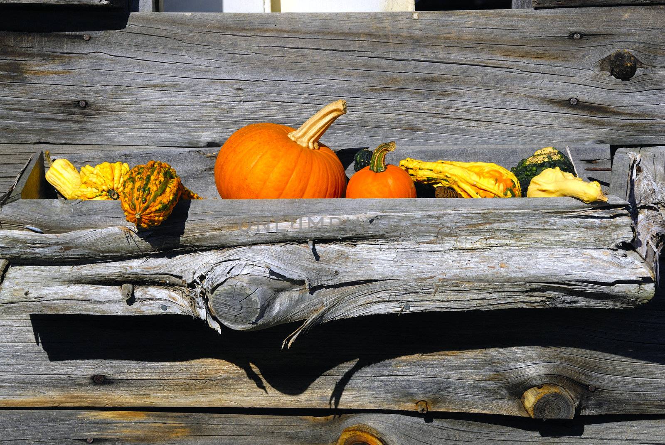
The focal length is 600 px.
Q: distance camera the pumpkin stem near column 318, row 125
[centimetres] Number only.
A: 99.0
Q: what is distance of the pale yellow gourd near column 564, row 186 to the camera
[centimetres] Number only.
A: 88.4
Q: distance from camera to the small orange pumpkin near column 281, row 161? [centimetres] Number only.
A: 94.5
